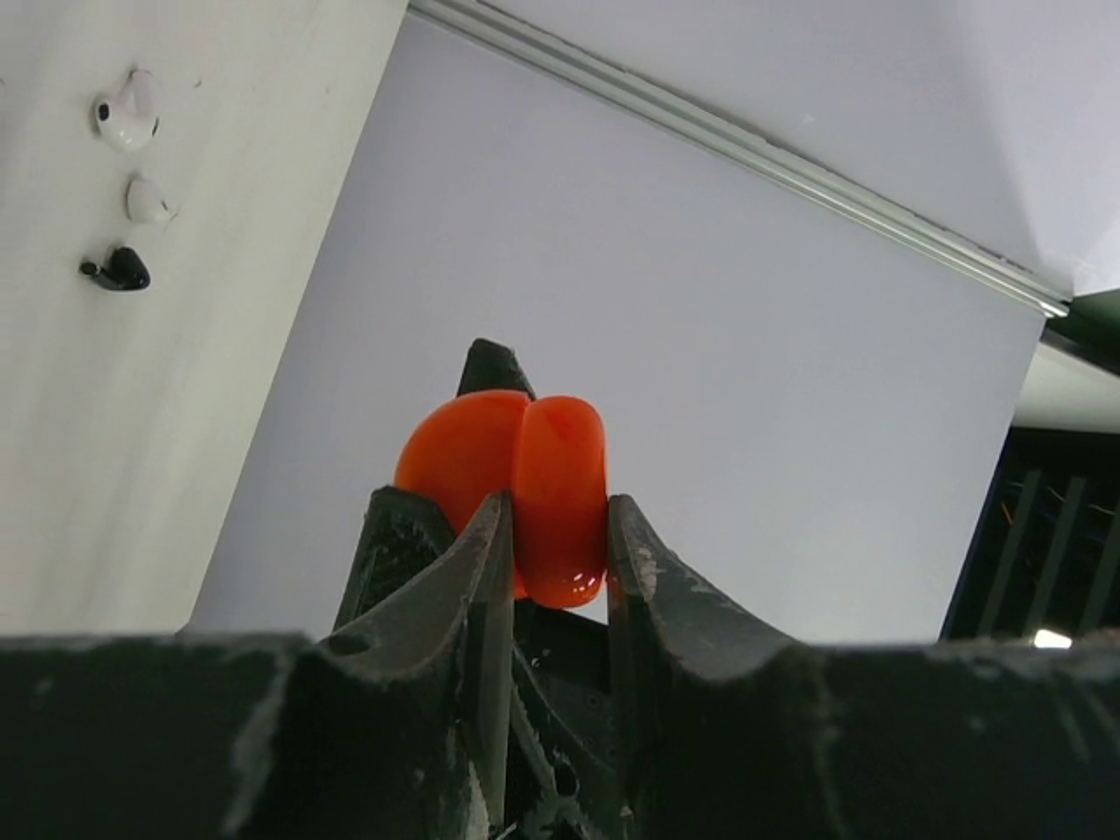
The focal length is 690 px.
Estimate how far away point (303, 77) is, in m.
0.417
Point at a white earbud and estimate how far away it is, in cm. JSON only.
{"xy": [126, 118], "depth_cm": 21.9}
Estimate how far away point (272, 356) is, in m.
0.614
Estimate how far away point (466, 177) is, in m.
0.751
